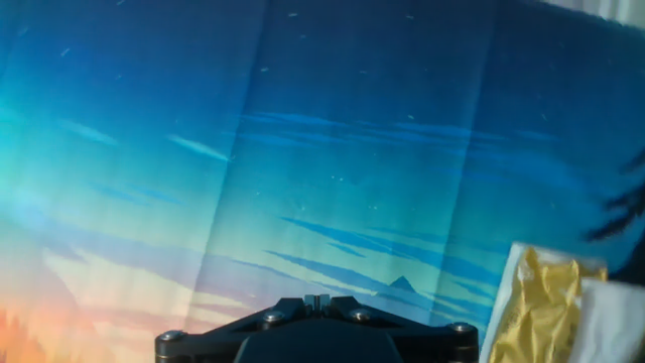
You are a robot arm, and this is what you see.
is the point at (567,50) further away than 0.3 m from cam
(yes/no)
Yes
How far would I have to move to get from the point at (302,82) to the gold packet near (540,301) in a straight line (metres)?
0.290 m
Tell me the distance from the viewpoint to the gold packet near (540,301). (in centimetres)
40.1 cm
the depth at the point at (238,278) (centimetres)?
42.9 cm
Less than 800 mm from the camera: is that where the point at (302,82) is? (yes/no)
Yes
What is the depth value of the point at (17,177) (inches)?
16.5 in
